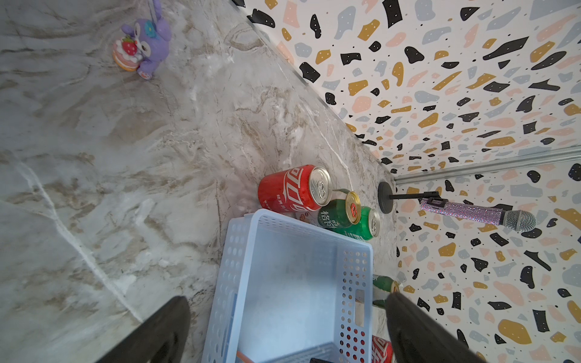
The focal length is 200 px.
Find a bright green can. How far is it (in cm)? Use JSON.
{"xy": [362, 231], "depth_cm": 39.2}
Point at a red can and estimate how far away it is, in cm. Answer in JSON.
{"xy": [295, 189], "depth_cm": 28.8}
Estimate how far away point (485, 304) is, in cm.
65.3
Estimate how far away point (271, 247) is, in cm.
35.5
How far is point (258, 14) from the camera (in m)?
0.37
